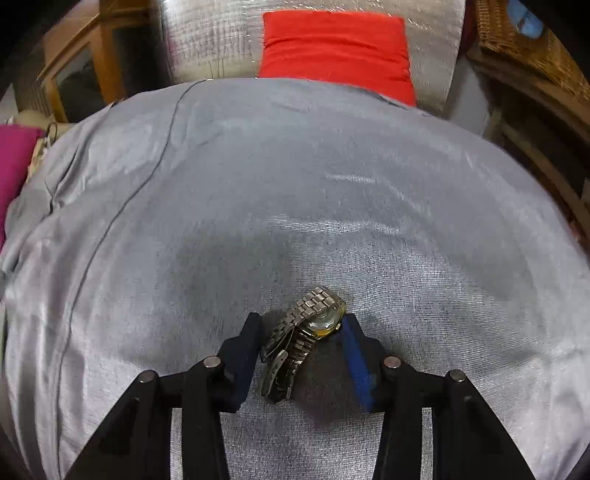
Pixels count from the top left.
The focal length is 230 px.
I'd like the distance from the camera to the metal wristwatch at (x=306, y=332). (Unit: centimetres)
11.1 cm
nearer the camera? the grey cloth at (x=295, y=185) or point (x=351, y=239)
Point (x=351, y=239)
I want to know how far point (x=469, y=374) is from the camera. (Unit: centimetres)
9.4 cm
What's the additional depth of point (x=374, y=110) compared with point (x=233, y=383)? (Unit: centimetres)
24.5 cm
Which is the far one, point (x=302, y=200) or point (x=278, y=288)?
Point (x=302, y=200)
